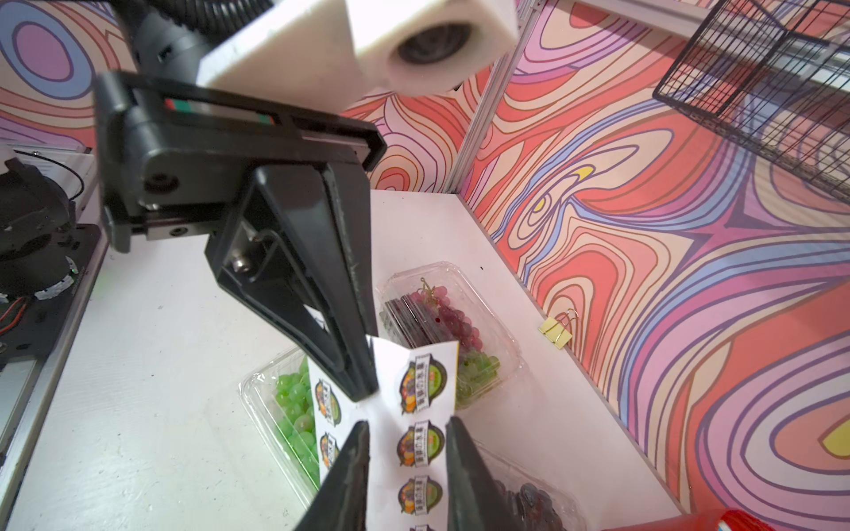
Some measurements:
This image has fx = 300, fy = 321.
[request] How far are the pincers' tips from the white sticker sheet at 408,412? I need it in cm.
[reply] 1.2 cm
